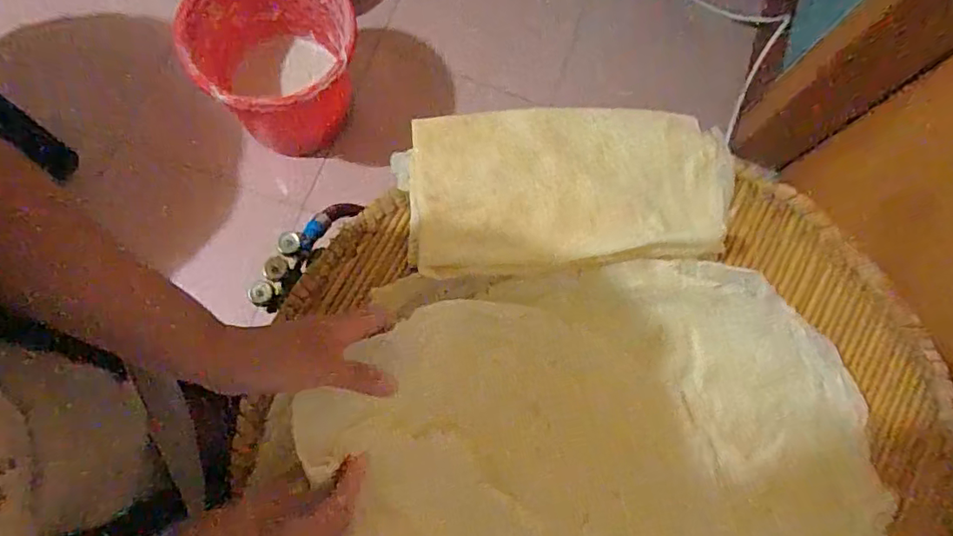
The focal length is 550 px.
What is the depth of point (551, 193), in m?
0.53
